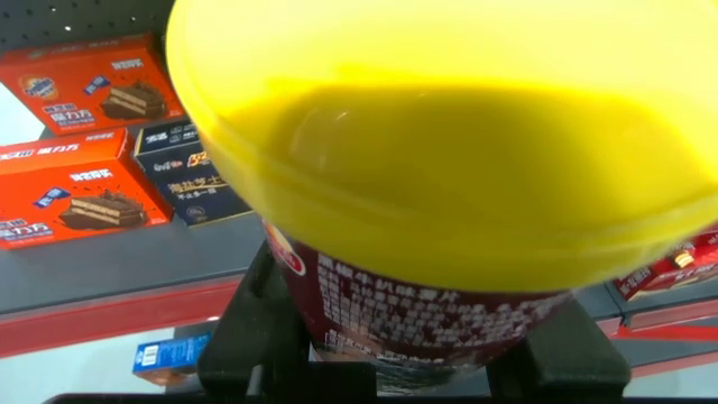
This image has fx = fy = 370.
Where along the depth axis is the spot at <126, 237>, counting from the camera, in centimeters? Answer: Maybe 38 centimeters.
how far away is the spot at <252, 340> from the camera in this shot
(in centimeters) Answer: Maybe 7 centimeters.
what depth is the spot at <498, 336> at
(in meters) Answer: Looks like 0.06 meters.
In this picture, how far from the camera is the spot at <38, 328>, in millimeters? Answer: The spot at <38, 328> sits about 349 millimeters away.
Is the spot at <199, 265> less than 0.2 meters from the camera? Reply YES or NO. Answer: NO
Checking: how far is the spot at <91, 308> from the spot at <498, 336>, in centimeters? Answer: Roughly 41 centimeters in a straight line.
